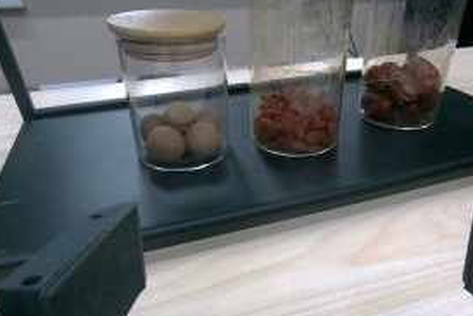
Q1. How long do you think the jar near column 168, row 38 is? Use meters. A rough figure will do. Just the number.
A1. 0.09

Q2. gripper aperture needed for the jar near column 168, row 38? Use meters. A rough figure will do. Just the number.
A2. 0.06

